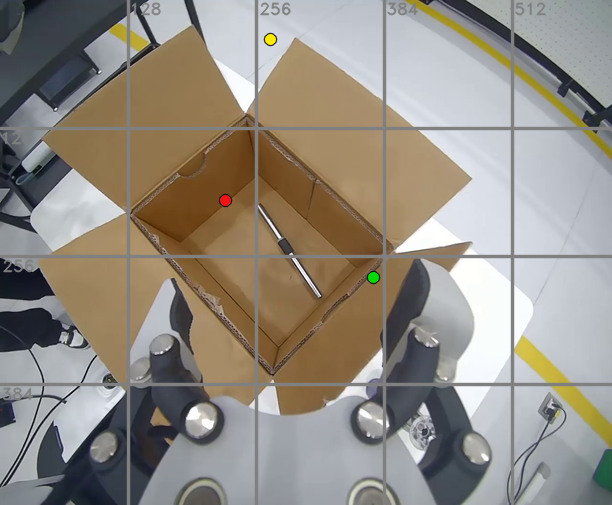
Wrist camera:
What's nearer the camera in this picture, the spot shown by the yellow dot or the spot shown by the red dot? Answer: the spot shown by the red dot
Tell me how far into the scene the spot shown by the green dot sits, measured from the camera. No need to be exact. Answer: 319 mm
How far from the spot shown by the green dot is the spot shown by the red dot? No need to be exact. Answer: 333 mm
